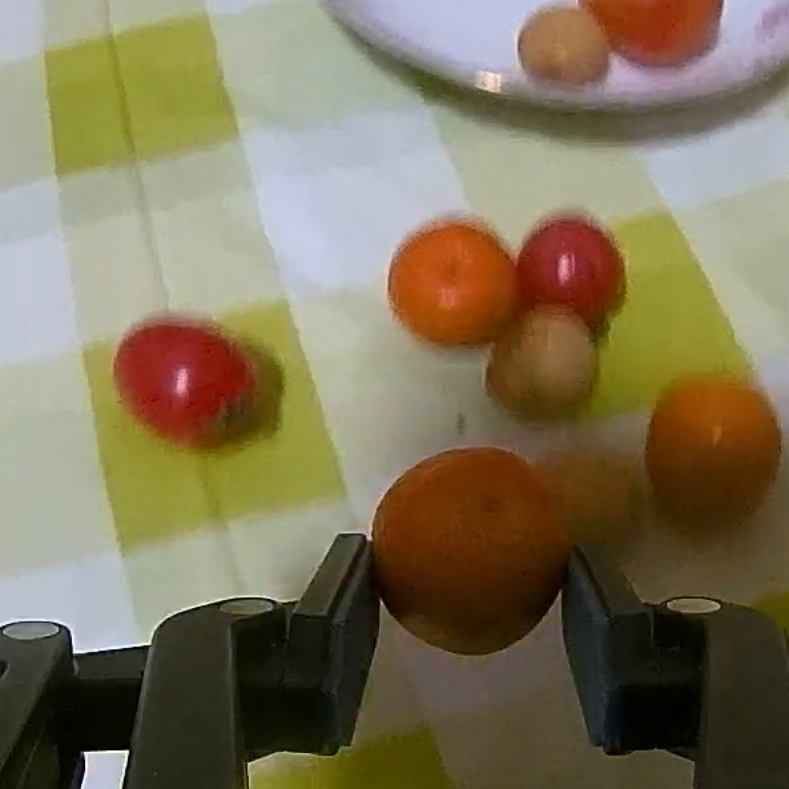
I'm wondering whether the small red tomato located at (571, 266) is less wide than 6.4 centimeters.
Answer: yes
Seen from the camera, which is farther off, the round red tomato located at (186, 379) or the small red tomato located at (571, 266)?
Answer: small red tomato
